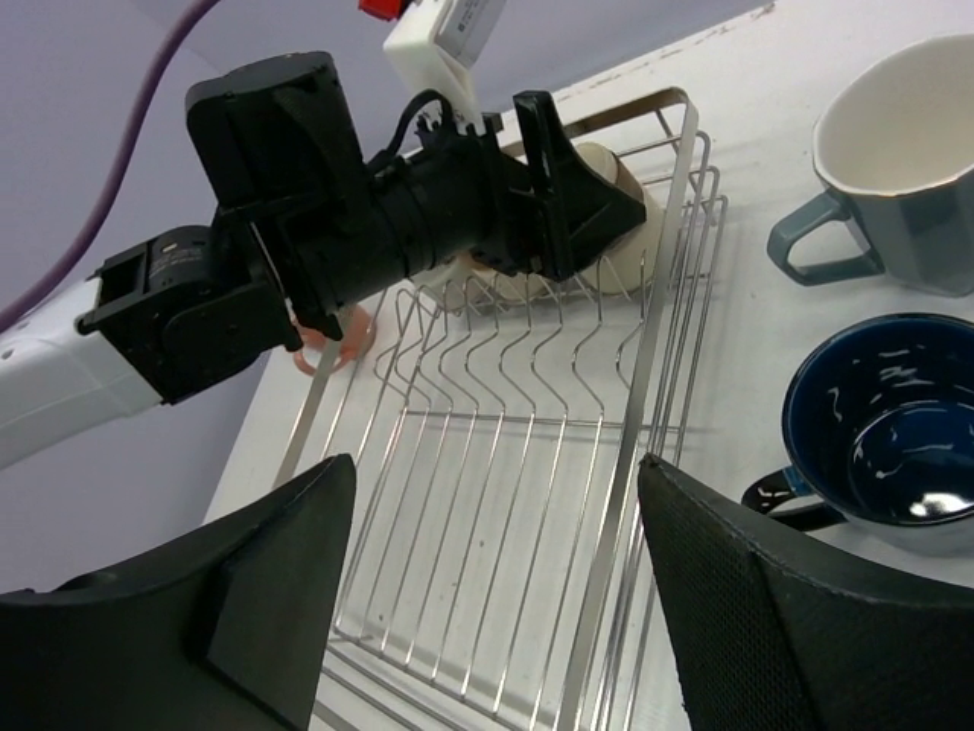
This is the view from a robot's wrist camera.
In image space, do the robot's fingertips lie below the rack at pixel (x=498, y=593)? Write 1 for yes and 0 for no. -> 0
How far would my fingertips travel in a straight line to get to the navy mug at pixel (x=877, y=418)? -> About 0.247 m
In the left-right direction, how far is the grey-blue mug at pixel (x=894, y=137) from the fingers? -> Right by 0.187 m
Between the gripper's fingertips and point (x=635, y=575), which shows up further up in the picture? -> The gripper's fingertips
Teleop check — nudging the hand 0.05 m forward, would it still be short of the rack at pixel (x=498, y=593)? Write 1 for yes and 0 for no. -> 1
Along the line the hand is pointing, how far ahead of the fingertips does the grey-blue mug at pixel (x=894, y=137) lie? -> About 0.182 m
